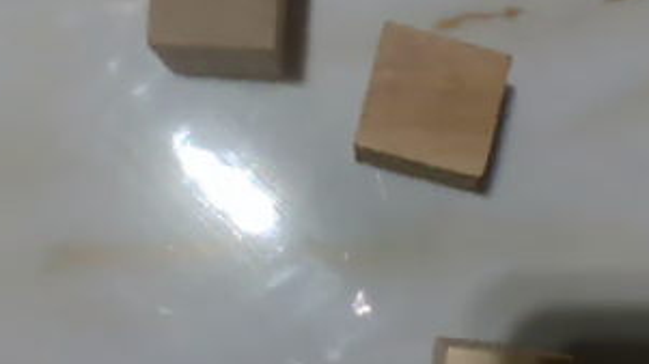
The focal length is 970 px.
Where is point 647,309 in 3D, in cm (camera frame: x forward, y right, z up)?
(24.1, 8.1, -3.2)

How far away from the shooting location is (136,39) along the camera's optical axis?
0.251 m

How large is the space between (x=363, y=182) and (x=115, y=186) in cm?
6.2

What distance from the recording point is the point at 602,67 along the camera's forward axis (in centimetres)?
24.7

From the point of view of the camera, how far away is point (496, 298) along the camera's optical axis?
24.2 centimetres

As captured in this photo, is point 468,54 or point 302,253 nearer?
point 468,54

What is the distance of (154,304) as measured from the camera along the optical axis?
9.63 inches

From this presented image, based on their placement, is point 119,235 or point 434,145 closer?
point 434,145

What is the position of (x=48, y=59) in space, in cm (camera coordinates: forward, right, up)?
(25.1, -7.0, 3.1)

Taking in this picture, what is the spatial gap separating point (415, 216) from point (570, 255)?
0.132 ft

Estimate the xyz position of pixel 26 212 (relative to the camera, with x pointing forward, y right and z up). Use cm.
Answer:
(24.8, -7.5, -0.8)

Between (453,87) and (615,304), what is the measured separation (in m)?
0.072

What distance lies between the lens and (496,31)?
0.248 m

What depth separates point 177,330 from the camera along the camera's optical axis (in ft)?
0.800

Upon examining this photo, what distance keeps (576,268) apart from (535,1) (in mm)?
69

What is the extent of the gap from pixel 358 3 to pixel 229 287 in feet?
0.260

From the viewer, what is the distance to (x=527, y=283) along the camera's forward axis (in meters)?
0.243

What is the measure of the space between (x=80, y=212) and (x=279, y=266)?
0.169 ft

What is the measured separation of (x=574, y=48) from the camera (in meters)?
0.247

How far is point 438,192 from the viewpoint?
24.5 cm

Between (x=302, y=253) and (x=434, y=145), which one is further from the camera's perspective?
(x=302, y=253)
